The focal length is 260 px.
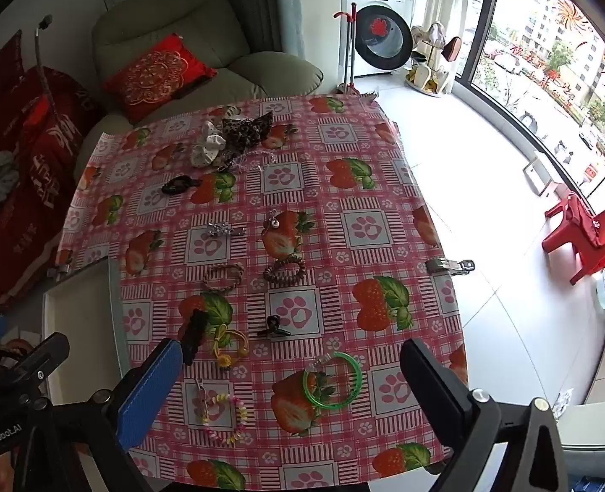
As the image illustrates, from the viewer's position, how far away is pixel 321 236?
39.4 centimetres

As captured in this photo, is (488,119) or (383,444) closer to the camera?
(383,444)

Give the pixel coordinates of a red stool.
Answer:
(586, 237)

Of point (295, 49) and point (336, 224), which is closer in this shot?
point (336, 224)

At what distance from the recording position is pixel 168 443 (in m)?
0.245

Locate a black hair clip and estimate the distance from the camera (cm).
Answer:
[192, 336], 31.6 cm

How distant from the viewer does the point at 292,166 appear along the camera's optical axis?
464 mm

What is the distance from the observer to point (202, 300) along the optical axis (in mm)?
347

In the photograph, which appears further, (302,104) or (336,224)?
(302,104)

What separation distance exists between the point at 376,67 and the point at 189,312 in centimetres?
181.7

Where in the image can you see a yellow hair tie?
(229,346)

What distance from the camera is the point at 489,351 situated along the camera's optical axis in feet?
2.708

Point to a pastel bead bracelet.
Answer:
(227, 418)

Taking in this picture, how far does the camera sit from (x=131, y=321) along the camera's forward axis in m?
0.329

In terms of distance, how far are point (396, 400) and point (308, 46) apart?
4.472 ft

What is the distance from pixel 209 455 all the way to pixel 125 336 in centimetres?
22.0

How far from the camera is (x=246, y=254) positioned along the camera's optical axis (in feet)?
1.250

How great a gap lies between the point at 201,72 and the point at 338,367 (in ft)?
3.770

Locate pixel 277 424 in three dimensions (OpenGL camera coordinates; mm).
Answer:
(-29, -223, -268)

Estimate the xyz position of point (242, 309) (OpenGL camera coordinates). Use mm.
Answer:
(-82, -87, -341)

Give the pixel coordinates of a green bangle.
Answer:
(333, 386)

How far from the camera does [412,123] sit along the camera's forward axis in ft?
4.814
